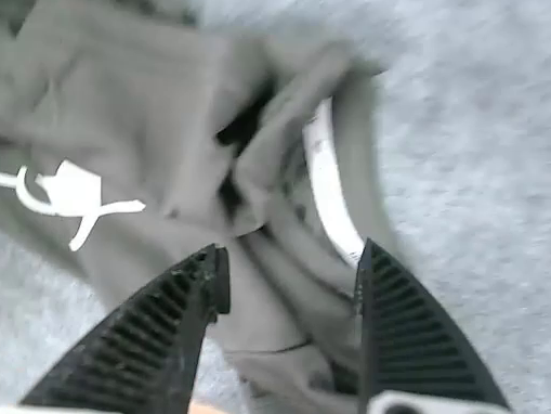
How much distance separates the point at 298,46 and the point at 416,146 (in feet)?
0.216

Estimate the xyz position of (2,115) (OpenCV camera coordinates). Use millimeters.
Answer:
(-114, -38, 202)

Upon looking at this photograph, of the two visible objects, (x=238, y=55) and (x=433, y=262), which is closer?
(x=238, y=55)

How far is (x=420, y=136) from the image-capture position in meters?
0.209

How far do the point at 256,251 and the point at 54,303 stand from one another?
0.107 metres

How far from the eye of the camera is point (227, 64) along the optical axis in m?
0.191

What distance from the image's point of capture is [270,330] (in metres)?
0.228

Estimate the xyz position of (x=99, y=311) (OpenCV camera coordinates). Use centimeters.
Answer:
(-8.8, 5.2, 24.6)

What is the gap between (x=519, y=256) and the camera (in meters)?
0.231

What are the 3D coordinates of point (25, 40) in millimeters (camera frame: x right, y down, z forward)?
(-101, -67, 194)

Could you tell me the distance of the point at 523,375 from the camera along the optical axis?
258 mm

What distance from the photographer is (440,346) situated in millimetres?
93

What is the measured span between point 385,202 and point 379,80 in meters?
0.054

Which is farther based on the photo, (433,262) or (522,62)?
(433,262)

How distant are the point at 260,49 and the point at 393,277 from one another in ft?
0.381

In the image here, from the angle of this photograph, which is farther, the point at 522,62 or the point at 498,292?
the point at 498,292

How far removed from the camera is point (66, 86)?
7.84 inches

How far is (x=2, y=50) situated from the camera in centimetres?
19.5

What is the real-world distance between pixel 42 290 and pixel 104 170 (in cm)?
7.5

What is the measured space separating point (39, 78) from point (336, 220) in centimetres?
13.8

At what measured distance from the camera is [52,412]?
76 mm
